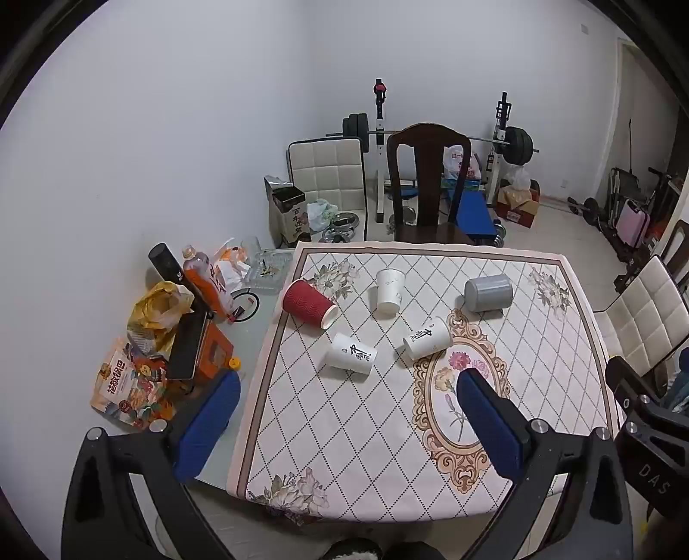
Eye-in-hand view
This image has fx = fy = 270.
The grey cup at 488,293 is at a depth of 53.6 cm.
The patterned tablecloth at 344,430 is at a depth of 45.1 cm.
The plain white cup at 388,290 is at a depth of 59.0 cm.
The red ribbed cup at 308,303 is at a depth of 57.1 cm.
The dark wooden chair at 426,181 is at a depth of 117.2 cm.
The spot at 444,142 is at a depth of 104.6 cm.
